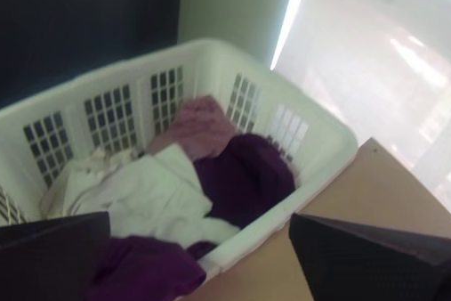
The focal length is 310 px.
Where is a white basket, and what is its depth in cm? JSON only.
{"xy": [108, 109], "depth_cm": 59.7}
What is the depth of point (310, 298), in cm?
29.7
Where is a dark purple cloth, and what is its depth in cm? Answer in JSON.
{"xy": [245, 176], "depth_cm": 59.3}
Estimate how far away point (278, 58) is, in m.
0.89
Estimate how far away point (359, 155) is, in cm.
46.0
